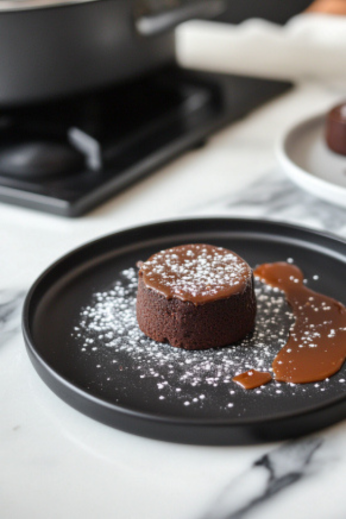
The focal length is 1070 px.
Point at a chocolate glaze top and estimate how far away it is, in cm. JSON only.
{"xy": [196, 273], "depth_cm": 68.4}
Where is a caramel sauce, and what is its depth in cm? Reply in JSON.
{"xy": [252, 379], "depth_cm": 63.8}
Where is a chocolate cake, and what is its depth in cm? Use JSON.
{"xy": [195, 297], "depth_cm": 66.1}
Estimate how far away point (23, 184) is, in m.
0.892
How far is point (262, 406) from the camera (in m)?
0.619
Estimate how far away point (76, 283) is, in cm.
74.3
